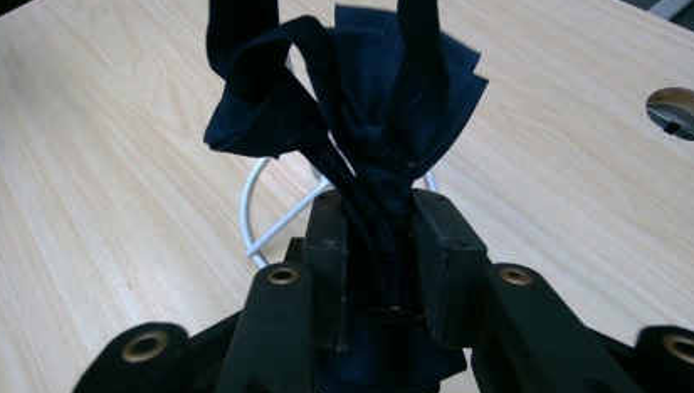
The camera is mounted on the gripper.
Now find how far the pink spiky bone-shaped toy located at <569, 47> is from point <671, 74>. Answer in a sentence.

There isn't a pink spiky bone-shaped toy in this view.

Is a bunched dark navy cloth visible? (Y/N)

Y

